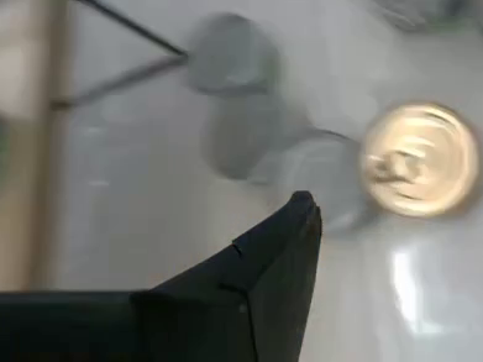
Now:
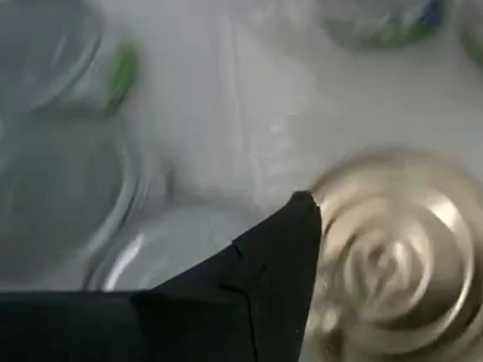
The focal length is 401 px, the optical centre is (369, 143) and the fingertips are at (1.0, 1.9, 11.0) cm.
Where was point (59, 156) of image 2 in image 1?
[248, 114]
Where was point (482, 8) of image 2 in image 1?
out of view
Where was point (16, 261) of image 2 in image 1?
[235, 165]
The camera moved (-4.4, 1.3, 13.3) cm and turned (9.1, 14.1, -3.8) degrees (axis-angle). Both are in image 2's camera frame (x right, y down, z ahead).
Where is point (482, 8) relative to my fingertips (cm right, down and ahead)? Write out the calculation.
Match in image 1: out of view, so can't triangulate
Depth ≈ 20.3 cm
Right of the camera = (x − centre x) × depth / focal length = (482 − 369) × 20.3 / 401 = 5.7 cm
Down from the camera = (y − centre y) × depth / focal length = (8 − 143) × 20.3 / 401 = -6.8 cm
Offset = (right, down, depth) − fingertips = (5.7, -6.8, 20.3) − (1.0, 1.9, 11.0) = (4.7, -8.7, 9.3) cm
If I closed now, would that point be between the fingertips? no
